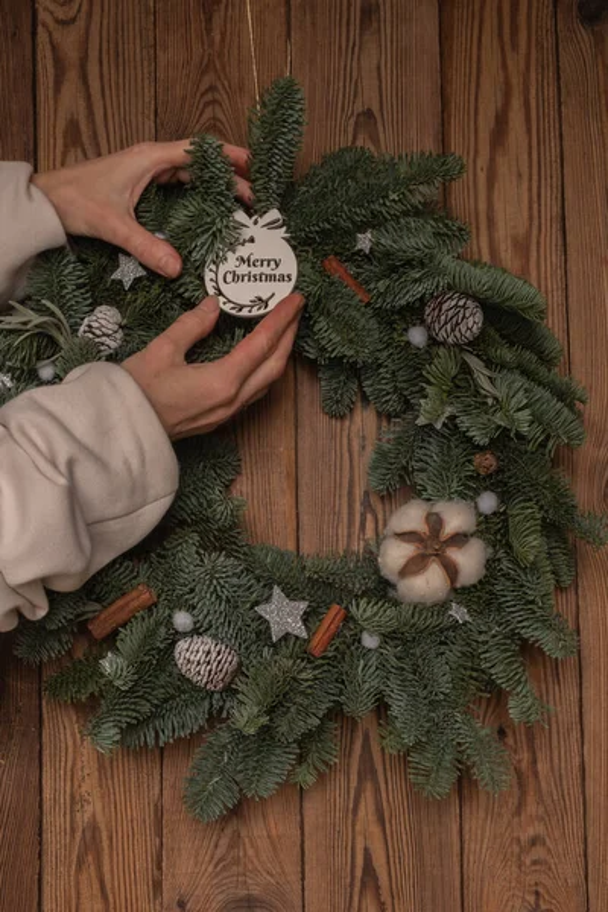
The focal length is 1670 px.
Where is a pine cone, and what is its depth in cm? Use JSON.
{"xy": [205, 661], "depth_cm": 126.3}
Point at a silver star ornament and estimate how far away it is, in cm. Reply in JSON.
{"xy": [283, 616], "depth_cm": 128.5}
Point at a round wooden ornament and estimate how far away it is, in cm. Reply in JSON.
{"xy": [254, 268], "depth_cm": 130.2}
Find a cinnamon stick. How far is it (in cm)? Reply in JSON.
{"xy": [122, 611], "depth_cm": 128.3}
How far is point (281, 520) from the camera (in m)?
1.377
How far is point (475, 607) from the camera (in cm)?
131.5
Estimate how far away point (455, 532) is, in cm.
128.3
